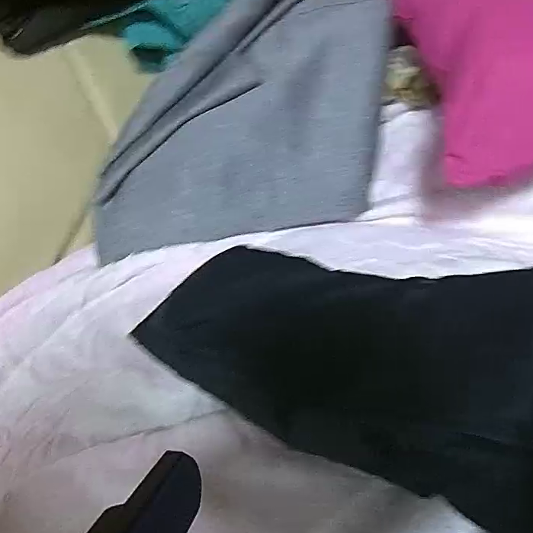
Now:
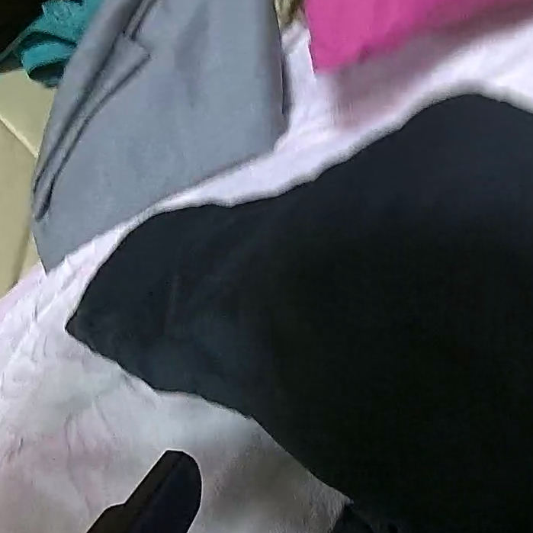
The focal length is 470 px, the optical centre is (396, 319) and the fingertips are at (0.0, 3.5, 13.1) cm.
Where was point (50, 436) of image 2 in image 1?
[108, 443]
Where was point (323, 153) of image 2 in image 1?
[416, 245]
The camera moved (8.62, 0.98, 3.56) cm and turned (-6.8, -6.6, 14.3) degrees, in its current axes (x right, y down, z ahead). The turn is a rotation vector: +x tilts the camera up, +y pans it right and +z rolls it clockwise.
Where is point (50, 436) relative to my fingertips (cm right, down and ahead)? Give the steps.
Same point in image 1: (108, 443)
Lens distortion: too large to triangulate
Depth ~ 21.6 cm
Right of the camera ~ -20.5 cm
Down from the camera ~ 6.9 cm
From the fingertips = (right, down, depth) - fingertips = (-20.5, 6.9, 21.6) - (0.0, 3.5, 13.1) = (-20.5, 3.4, 8.5) cm
Between the fingers? no
